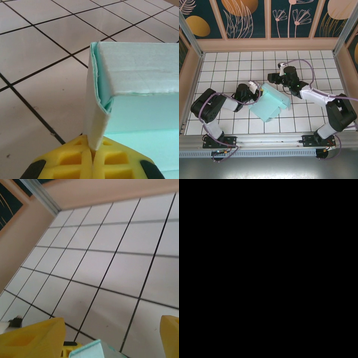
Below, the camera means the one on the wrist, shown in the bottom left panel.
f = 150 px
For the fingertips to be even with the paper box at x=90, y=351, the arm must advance 3.5 centimeters.
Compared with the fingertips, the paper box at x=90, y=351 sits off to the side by 2.2 centimeters to the left.
